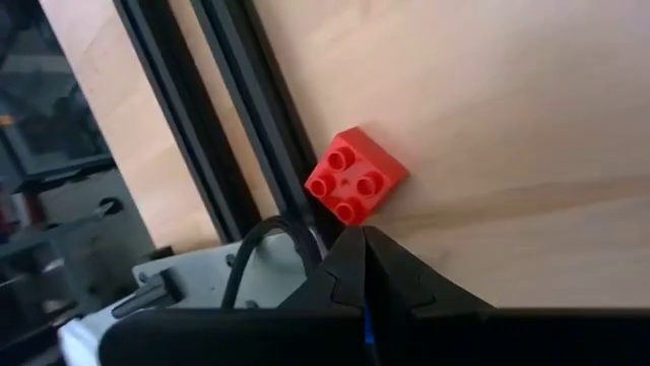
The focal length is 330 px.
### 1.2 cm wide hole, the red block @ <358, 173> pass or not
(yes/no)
no

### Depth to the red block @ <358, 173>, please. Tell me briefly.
In camera coordinates, the red block @ <358, 173> has a depth of 140 mm.

